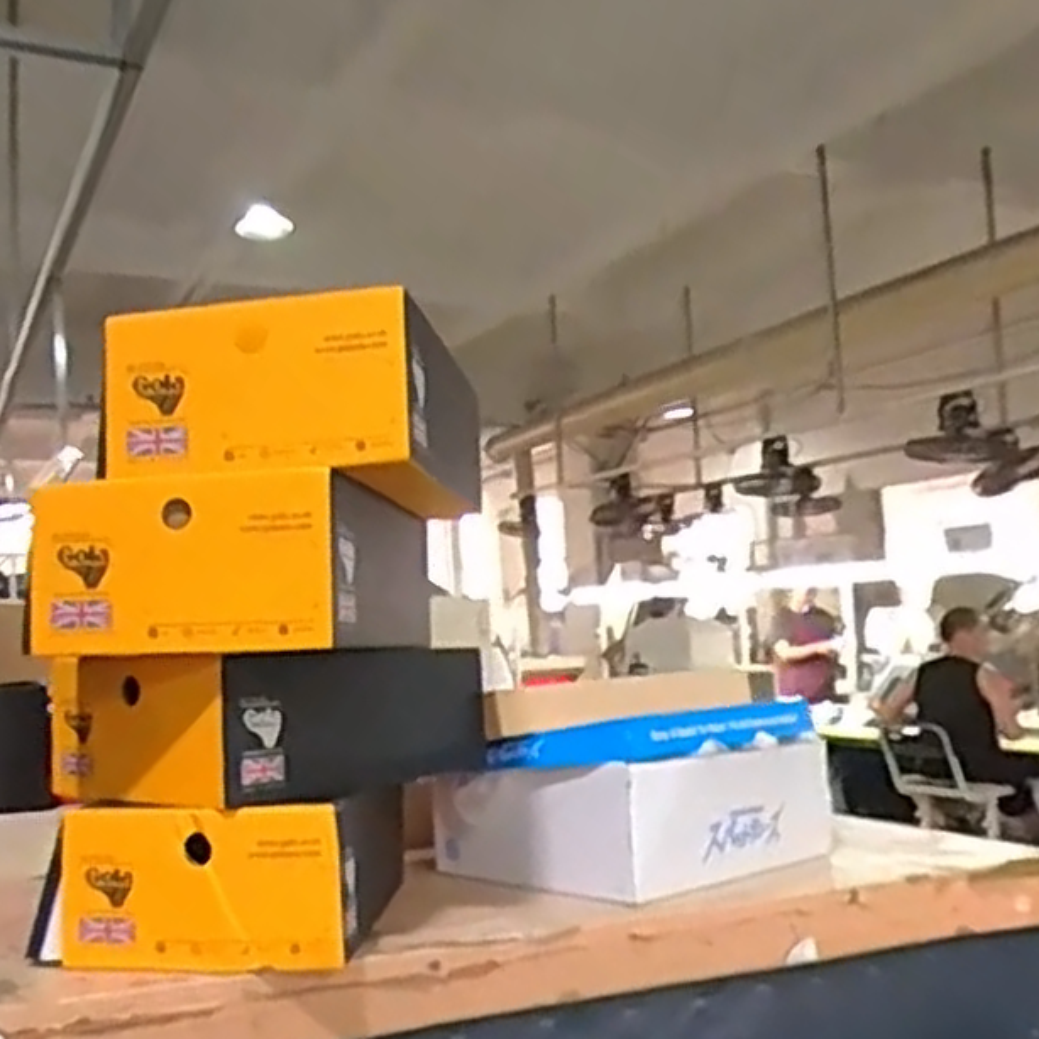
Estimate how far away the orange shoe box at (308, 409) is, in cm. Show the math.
Edge pixels: (100, 401), (478, 401)
Physical size: about 31.1 cm
Size in pixels = 478 - 100 = 378 px
Focal length: about 1140 px
Depth = focal length * physical size / size in pixels = 1140 * 31.1 / 378 = 93.8 cm
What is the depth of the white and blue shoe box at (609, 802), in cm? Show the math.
Edge pixels: (433, 840), (829, 783)
Physical size: about 38.4 cm
Size in pixels = sqrt((829 - 433)^2 + (840 - 783)^2) = 400 px
Depth = focal length * physical size / size in pixels = 1140 * 38.4 / 400 = 109.4 cm
